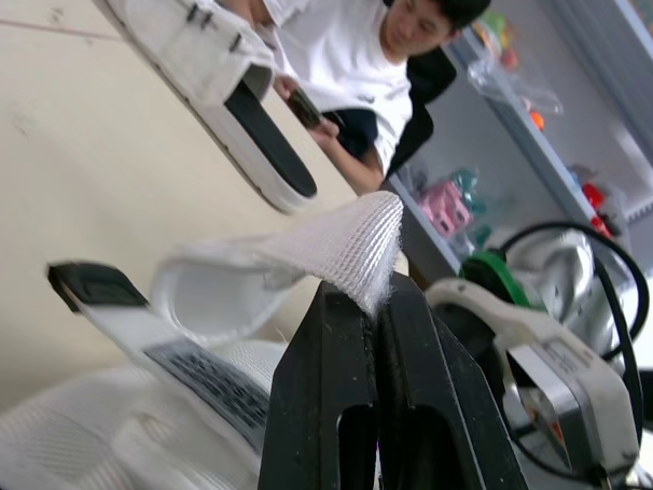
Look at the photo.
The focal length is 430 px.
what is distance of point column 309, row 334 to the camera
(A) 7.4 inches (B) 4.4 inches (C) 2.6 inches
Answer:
(C)
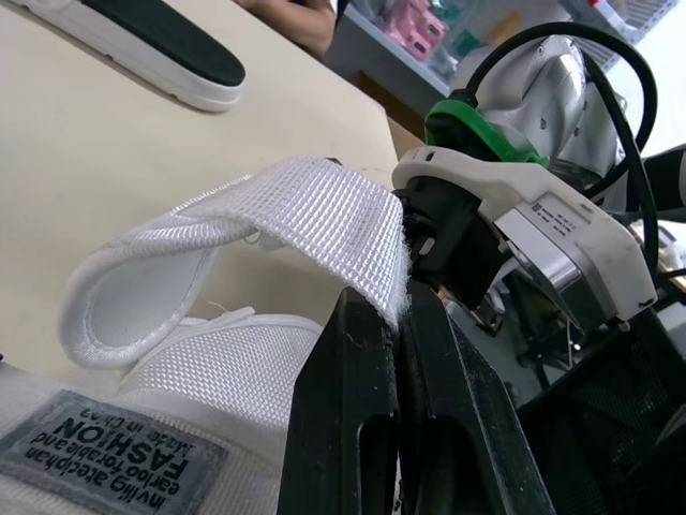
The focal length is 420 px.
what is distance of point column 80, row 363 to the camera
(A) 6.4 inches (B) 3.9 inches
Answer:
(B)
